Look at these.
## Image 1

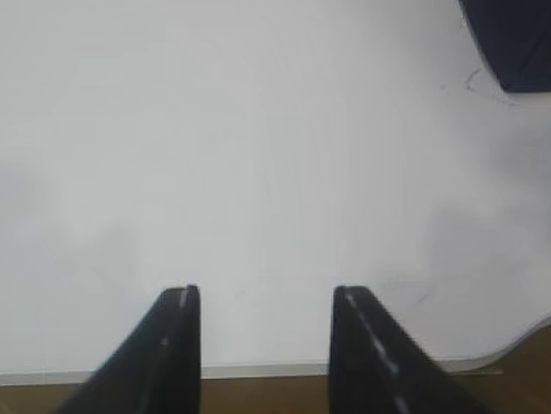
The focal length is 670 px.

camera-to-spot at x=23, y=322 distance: 33.3 centimeters
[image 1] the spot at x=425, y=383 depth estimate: 8.7 centimeters
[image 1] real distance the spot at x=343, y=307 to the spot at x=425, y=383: 2.6 centimeters
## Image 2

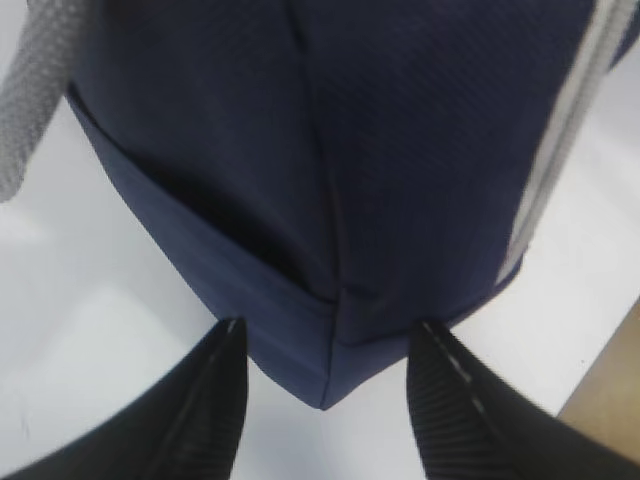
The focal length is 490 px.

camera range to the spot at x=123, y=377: 25.3 centimeters
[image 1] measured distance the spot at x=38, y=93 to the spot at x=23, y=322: 15.2 centimeters
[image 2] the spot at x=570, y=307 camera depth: 31.4 centimeters
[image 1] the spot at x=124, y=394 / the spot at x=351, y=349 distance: 3.5 centimeters
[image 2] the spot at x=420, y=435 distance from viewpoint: 10.8 centimeters
